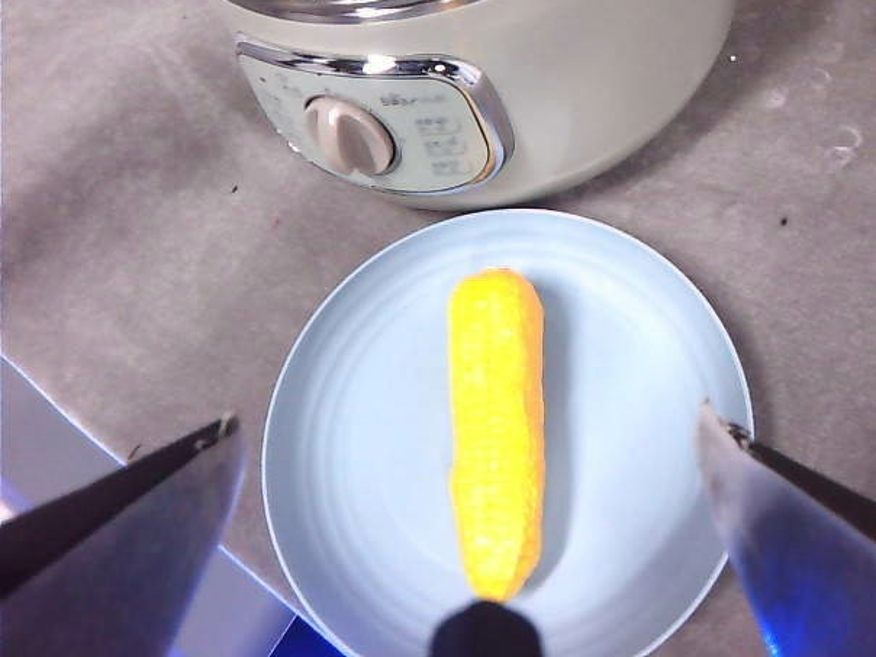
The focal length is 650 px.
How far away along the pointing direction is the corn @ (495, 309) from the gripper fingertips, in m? Approx. 0.129 metres.
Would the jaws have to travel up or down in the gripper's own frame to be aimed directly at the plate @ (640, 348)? Down.
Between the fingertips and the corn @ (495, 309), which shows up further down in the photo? The fingertips.
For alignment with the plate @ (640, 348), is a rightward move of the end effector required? Yes
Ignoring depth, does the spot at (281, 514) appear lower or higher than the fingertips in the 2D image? Lower.
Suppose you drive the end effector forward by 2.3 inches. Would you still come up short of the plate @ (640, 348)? Yes
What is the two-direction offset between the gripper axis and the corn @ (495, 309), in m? Right 0.008 metres and down 0.024 metres.
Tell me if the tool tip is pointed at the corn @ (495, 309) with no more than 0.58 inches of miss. No
